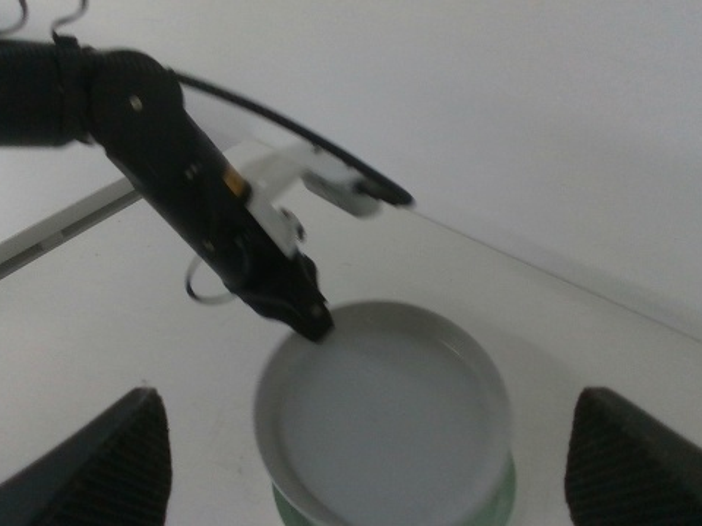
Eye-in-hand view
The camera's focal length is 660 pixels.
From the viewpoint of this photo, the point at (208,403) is 57 cm away.
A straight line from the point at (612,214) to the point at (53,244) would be 63 cm long.
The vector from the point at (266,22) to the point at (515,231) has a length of 37 cm.
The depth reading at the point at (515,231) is 68 cm.
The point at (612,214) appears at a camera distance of 60 cm.
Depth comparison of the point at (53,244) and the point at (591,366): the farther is the point at (53,244).
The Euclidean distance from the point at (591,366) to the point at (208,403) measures 34 cm.
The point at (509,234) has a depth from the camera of 69 cm.
